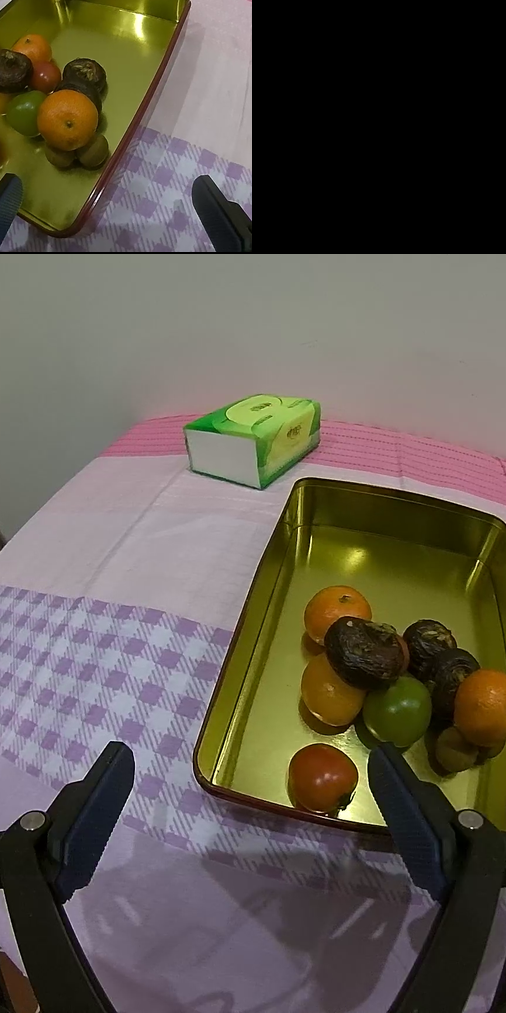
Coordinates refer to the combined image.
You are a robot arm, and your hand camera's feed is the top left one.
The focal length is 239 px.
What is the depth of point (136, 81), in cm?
21.2
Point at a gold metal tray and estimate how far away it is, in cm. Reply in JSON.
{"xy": [124, 4], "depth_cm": 25.7}
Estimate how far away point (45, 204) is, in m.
0.165
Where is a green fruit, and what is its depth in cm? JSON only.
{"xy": [24, 112], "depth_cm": 17.3}
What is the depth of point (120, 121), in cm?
19.3
